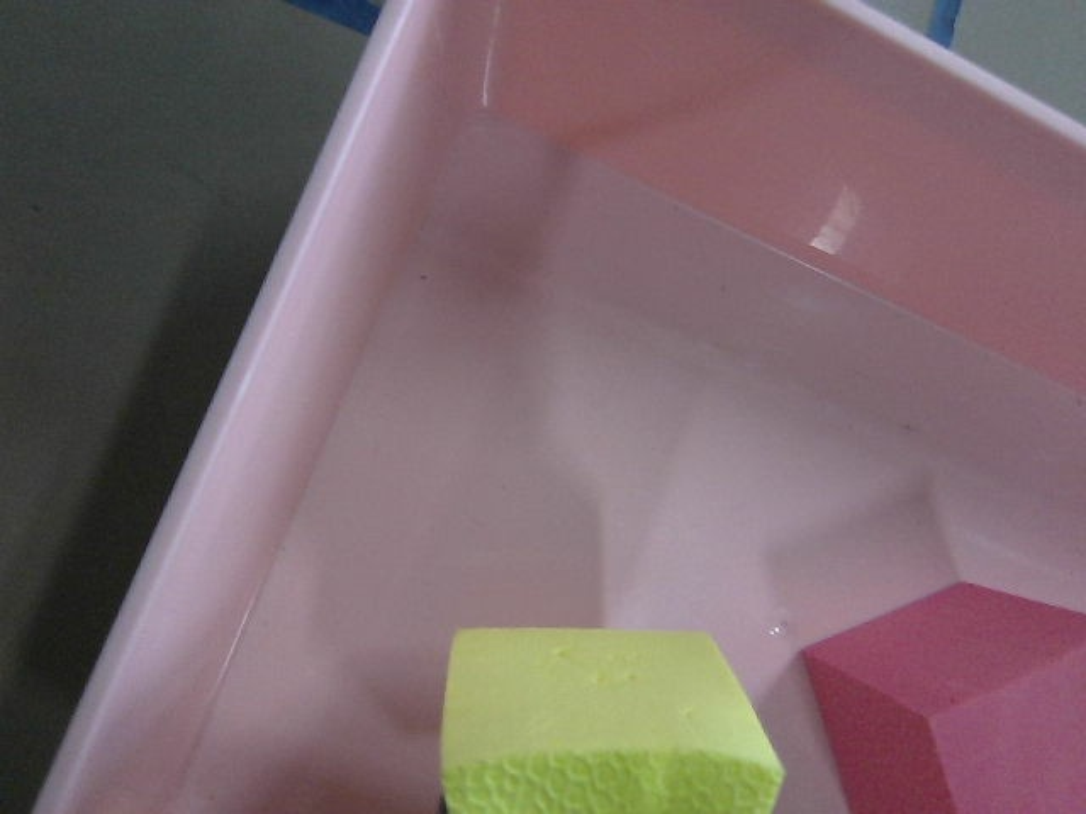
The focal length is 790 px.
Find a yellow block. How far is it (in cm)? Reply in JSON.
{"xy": [603, 721], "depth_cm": 15.0}
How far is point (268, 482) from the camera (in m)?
0.182
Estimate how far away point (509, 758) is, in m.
0.143
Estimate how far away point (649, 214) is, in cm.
24.8
